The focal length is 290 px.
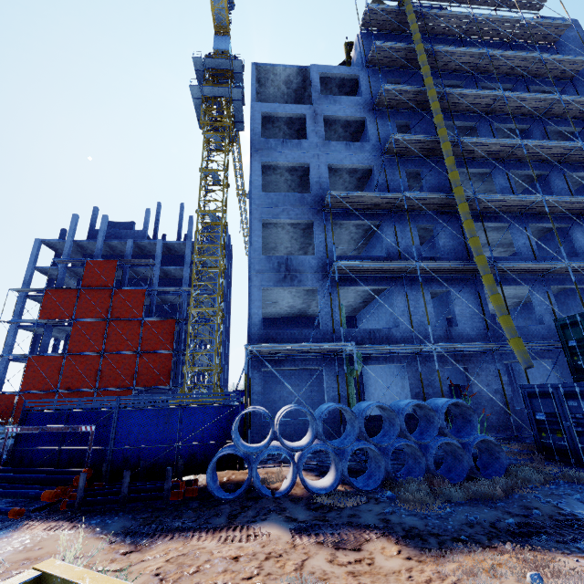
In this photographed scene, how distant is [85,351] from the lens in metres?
33.7

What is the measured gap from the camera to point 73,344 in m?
33.8

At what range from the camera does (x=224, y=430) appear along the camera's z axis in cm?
960

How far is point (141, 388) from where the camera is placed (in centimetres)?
3294

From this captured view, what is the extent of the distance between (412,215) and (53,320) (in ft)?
133

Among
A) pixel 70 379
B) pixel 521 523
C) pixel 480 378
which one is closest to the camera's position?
pixel 521 523

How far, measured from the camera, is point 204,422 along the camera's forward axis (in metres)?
9.62

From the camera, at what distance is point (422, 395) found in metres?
13.7

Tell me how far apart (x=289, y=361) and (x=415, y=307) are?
715cm

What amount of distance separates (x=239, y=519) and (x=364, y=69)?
26271 millimetres

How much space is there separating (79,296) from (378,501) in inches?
1587

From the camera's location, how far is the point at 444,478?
8.54 metres

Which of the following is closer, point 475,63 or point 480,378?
point 480,378

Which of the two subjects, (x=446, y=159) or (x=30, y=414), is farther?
(x=446, y=159)

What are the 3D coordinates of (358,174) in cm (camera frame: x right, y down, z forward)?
(442, -783, 1950)

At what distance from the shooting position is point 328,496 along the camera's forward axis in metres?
7.72

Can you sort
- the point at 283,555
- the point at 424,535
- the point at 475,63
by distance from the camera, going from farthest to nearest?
the point at 475,63 → the point at 424,535 → the point at 283,555

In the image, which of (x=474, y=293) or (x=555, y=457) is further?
(x=474, y=293)

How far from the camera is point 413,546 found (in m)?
5.34

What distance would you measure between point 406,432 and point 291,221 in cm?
1174

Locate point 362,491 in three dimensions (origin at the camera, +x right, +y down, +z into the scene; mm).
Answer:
(1931, 5444, 7973)

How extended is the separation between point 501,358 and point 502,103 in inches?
668

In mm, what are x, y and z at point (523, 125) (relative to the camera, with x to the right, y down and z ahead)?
(16227, -11682, 20484)
